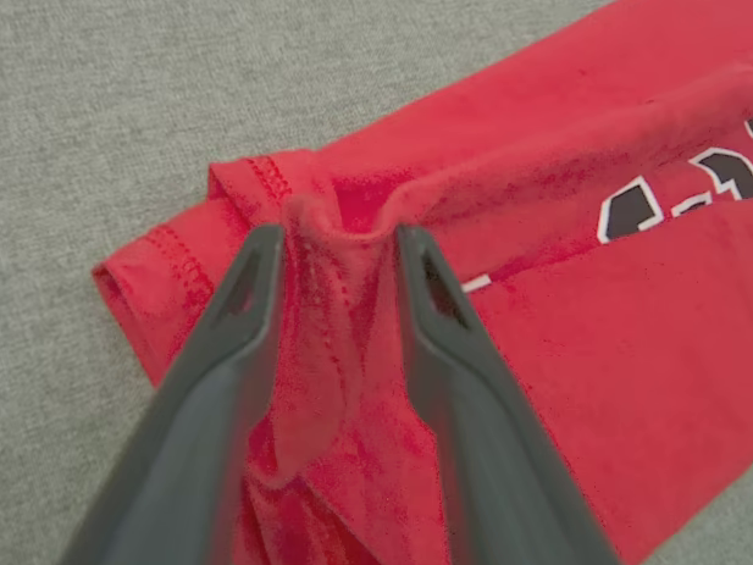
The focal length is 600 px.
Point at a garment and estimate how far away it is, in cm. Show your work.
Location: (682, 297)
Edges: (536, 42), (745, 467)
Span in pixels = √((745 − 536)² + (467 − 42)²) = 474 px
Physical span ≈ 15.4 cm
Distance from the camera = focal length × physical span ÷ span in pixels = 600 × 15.4 ÷ 474 = 19.5 cm
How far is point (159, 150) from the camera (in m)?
0.16
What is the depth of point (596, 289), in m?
0.18
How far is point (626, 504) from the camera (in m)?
0.16
